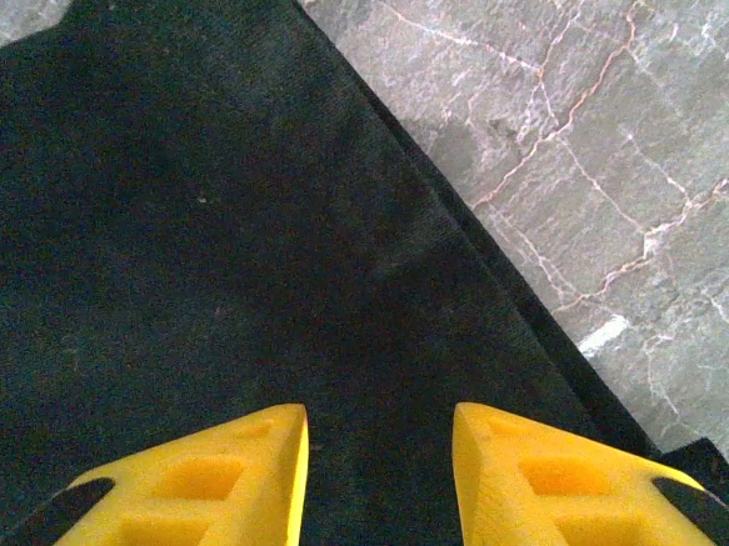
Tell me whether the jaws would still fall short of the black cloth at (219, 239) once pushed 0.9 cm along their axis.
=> Yep.
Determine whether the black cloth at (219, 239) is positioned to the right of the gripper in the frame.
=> Nope.
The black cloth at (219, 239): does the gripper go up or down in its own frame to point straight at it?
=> Up.
